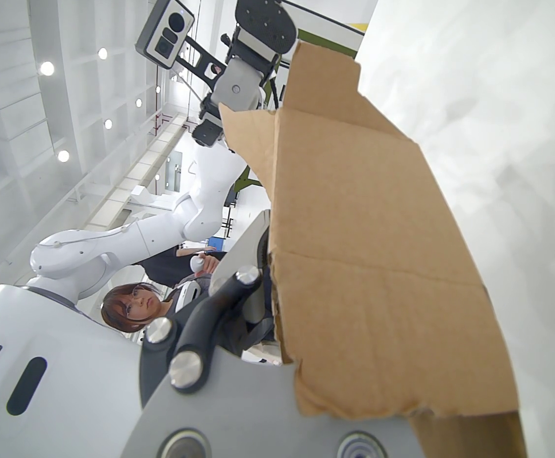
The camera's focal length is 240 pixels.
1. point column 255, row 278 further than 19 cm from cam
No
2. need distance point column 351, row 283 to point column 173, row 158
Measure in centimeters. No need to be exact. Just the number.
697
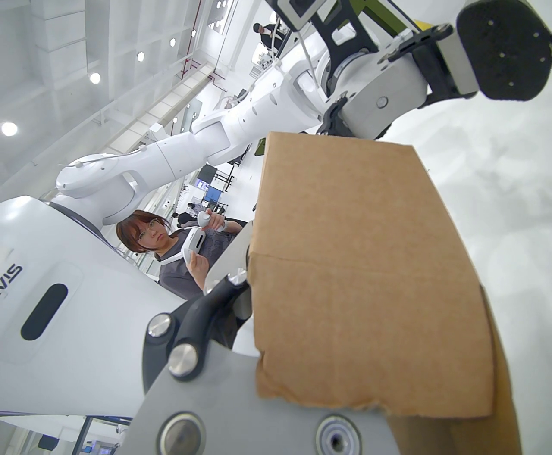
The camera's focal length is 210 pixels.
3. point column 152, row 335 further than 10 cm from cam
No
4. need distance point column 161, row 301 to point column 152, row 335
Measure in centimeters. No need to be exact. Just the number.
34
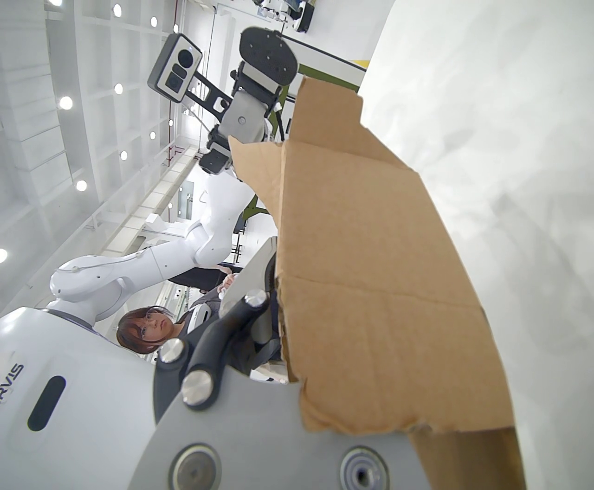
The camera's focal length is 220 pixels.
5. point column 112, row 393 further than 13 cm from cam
Yes
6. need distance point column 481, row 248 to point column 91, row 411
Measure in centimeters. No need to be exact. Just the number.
54
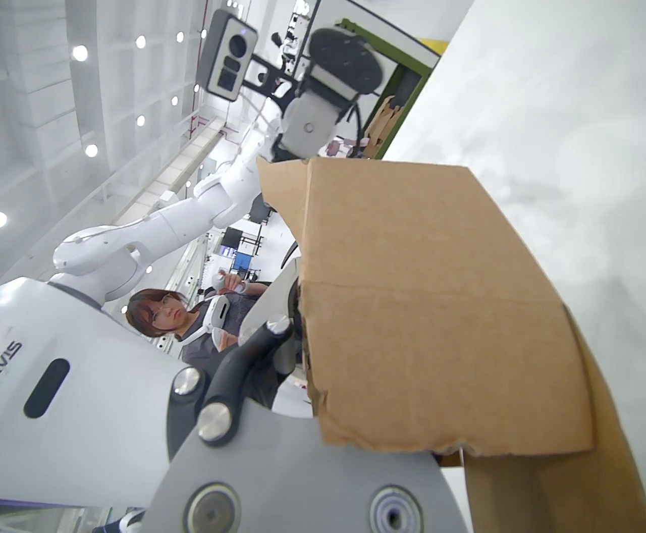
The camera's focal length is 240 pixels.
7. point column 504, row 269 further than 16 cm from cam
No
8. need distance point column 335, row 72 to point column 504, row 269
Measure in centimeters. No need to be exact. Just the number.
17
